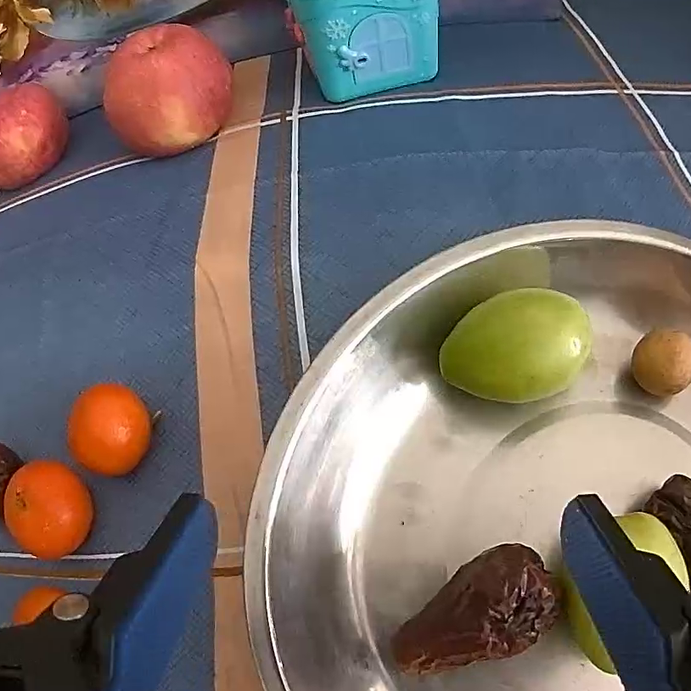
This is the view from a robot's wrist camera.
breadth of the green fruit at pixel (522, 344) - 5.0 cm.
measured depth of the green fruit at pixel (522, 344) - 16.0 cm.
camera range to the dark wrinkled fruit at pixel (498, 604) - 12.8 cm.
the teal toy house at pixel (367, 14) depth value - 21.6 cm.
